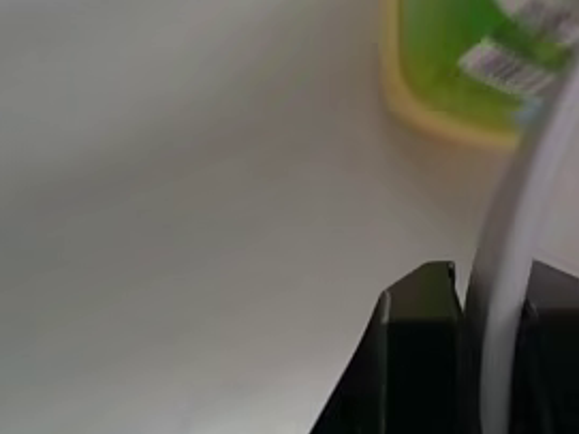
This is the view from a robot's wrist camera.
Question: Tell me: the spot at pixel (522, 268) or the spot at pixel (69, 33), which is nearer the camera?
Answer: the spot at pixel (522, 268)

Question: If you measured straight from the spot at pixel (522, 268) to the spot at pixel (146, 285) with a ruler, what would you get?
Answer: around 7.5 in

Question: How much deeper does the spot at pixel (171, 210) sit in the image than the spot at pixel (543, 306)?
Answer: around 7.2 in

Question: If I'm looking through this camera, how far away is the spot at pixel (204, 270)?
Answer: around 10.0 in

